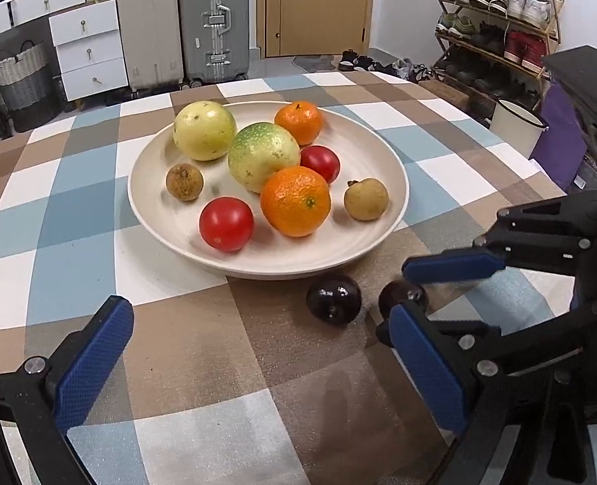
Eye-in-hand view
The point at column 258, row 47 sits 220 cm from the camera.
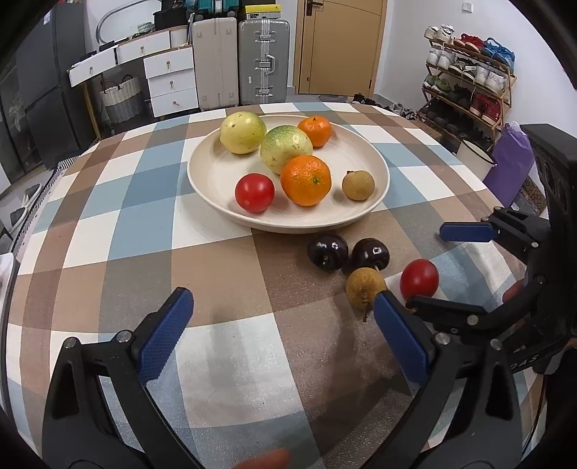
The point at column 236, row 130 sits 21 cm from the camera.
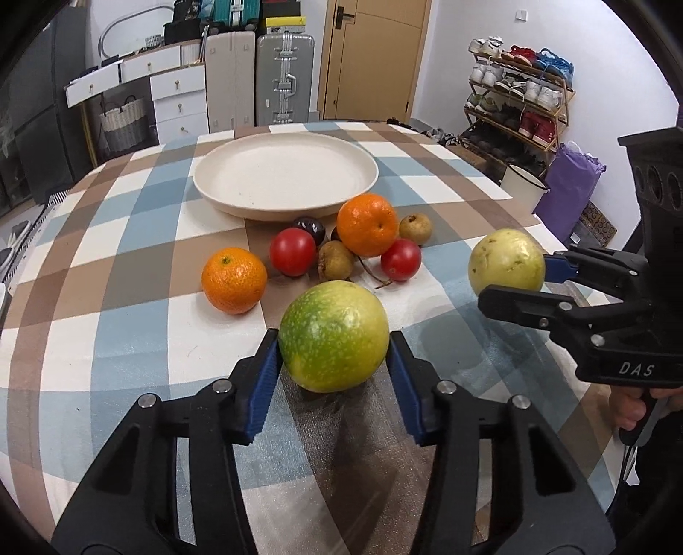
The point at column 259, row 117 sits 176 cm from the camera.
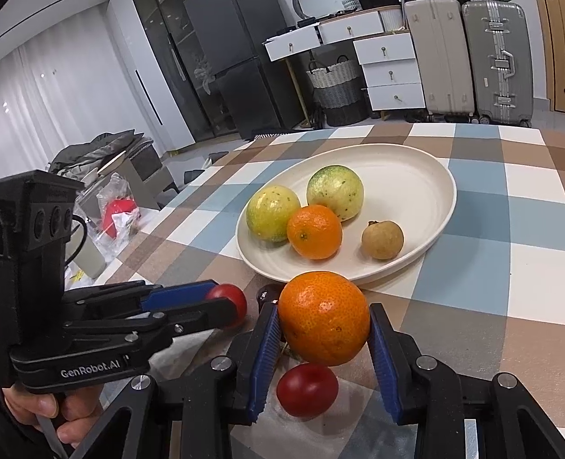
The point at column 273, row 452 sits 12 cm from the camera.
